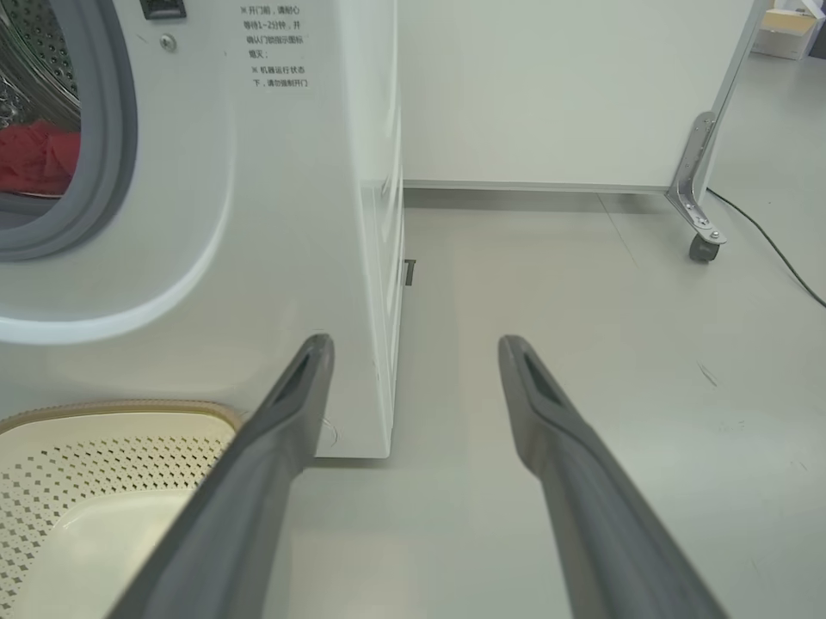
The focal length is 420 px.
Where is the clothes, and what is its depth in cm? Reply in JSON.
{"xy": [3, 159], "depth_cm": 33.1}
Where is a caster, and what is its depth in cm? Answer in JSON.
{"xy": [704, 249], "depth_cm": 76.9}
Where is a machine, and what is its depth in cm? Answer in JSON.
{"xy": [261, 215], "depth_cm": 26.0}
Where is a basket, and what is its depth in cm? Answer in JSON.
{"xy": [64, 507], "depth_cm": 43.9}
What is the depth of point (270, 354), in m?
0.349
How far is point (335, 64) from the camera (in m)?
0.203
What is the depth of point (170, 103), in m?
0.233
